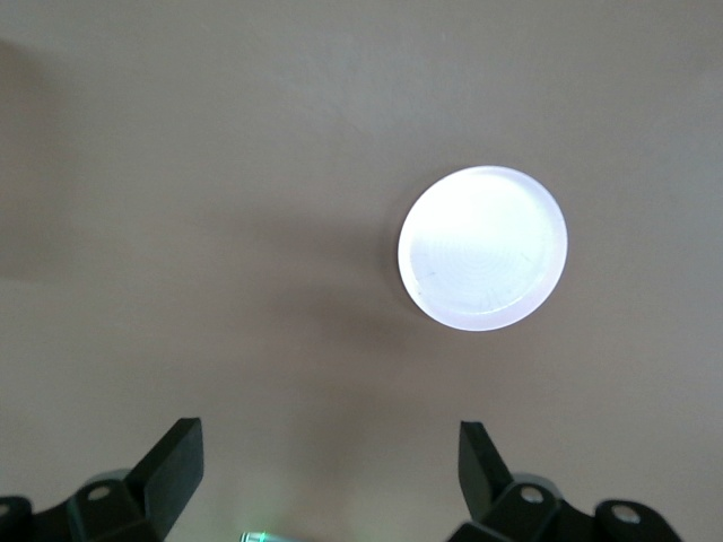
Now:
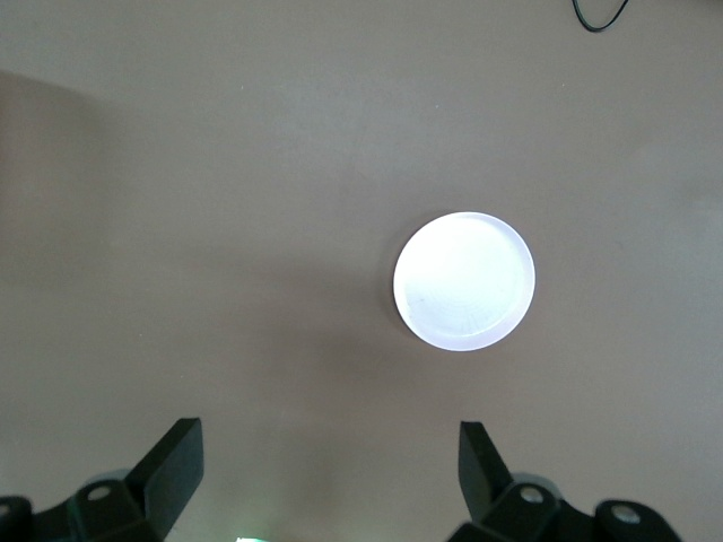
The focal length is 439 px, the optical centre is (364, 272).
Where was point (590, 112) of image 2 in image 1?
[638, 32]
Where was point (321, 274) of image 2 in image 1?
[314, 248]
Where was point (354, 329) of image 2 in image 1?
[355, 308]
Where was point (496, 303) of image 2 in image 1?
[520, 273]
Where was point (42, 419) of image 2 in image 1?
[24, 415]
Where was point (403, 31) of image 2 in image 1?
out of view
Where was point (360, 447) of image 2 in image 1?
[369, 437]
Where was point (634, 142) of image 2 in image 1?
[694, 68]
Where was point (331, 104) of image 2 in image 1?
[314, 41]
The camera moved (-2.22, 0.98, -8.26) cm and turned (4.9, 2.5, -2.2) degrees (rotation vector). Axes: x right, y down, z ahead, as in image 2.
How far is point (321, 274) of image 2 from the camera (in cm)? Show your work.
In image 1: (314, 248)
Lens distortion: small
With the camera's turn undone = (314, 248) rotated by (-4.9, -2.5, 2.2) degrees = (295, 283)
Shift in x = 295 - 321 = -26 px
Pixels from centre = 295 - 364 = -69 px
Depth = (focal length * move right - pixels from centre * move ahead) / shift = (439 * (-2.22) - (-69) * (-8.26)) / (-26) = (-974.58 - 569.94) / (-26) = -1544.52 / (-26) = 59.4 cm
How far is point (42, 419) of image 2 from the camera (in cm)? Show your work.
In image 1: (24, 415)
Lens distortion: small
With the camera's turn undone = (24, 415) rotated by (-4.9, -2.5, 2.2) degrees = (-26, 449)
Shift in x = -26 - 42 = -68 px
Pixels from centre = -26 - 364 = -390 px
Depth = (focal length * move right - pixels from centre * move ahead) / shift = (439 * (-2.22) - (-390) * (-8.26)) / (-68) = (-974.58 - 3221.4) / (-68) = -4195.98 / (-68) = 61.7 cm
